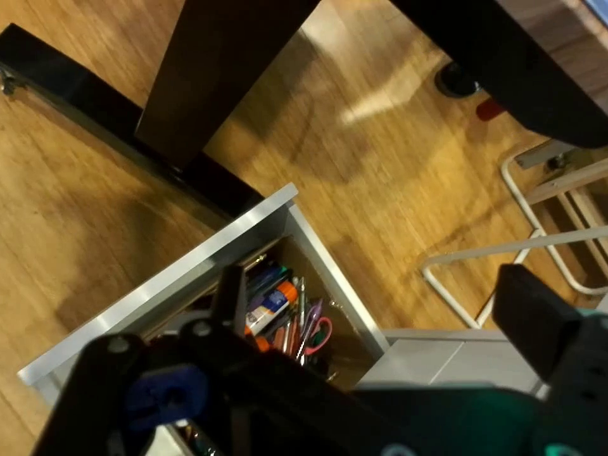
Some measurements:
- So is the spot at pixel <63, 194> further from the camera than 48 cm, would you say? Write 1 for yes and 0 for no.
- 1
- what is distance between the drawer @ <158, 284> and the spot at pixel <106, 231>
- 47.2 cm
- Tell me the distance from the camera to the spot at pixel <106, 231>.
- 86.6 cm
